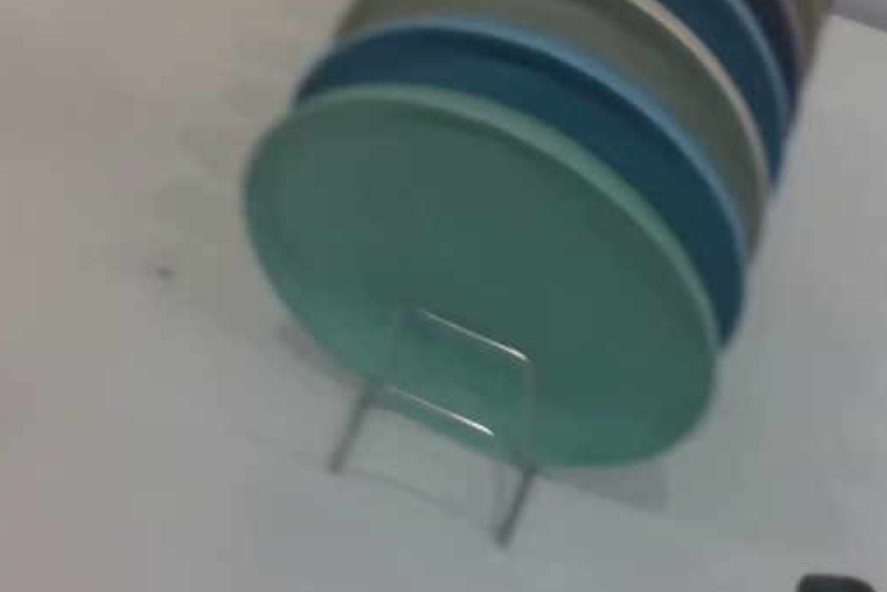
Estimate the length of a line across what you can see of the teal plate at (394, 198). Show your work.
True size ≈ 18.9 cm
Opposite edges: (258, 153), (713, 380)
Apparent size = sqrt((713 - 258)^2 + (380 - 153)^2) = 508 px
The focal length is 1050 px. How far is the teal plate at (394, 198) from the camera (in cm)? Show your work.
Depth = focal length * true size / apparent size = 1050 * 18.9 / 508 = 39.1 cm
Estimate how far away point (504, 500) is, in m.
0.497
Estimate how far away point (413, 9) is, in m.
0.380
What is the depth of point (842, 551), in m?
0.511
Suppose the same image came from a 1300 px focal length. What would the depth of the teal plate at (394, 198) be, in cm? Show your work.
Depth = focal length * true size / apparent size = 1300 * 18.9 / 508 = 48.4 cm
